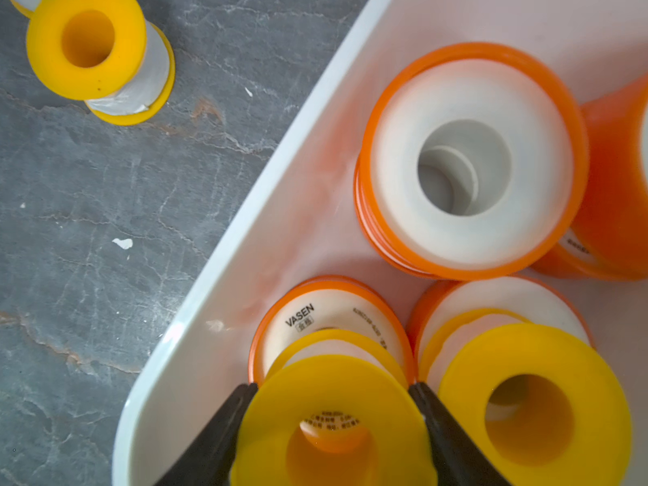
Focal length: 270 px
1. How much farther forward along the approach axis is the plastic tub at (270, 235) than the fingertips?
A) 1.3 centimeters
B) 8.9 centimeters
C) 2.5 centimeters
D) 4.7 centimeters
C) 2.5 centimeters
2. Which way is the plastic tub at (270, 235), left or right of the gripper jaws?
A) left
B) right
A) left
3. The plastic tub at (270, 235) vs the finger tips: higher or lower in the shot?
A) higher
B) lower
A) higher
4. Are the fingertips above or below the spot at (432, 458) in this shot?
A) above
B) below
A) above
